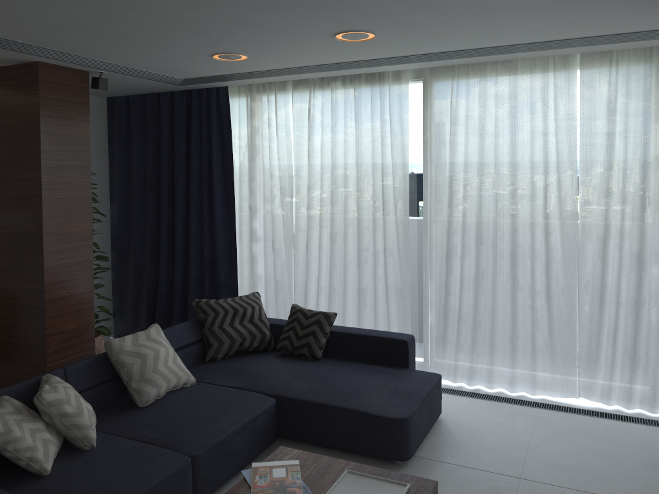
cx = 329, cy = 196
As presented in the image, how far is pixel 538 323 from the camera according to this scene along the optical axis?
431 cm

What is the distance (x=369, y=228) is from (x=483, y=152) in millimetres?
1184

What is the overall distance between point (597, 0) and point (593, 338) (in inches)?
97.1

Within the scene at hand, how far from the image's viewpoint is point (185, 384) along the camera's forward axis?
370 cm

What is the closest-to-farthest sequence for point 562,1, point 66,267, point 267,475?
1. point 267,475
2. point 562,1
3. point 66,267

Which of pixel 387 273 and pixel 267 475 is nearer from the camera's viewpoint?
pixel 267 475

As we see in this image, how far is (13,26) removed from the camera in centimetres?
320

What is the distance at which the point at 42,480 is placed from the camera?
256cm

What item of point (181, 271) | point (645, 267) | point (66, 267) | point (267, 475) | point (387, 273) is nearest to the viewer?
point (267, 475)

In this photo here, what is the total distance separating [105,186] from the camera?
6048 millimetres

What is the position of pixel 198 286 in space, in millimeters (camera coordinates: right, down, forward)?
(-1303, 898, 5654)

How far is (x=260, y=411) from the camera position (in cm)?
339

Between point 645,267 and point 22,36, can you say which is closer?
point 22,36

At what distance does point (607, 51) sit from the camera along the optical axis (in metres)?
4.04

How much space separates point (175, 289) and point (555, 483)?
3.85 metres

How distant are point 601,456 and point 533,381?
922 millimetres

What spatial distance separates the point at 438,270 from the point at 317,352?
1.20 m

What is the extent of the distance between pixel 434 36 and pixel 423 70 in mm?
1201

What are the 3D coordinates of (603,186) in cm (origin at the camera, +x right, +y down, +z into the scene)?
(195, -7, 406)

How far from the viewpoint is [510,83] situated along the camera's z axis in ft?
14.1

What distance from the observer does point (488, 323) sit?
4.46 meters

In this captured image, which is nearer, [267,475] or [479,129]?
[267,475]

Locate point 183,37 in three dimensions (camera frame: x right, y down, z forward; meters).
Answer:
(-0.90, -0.98, 3.50)
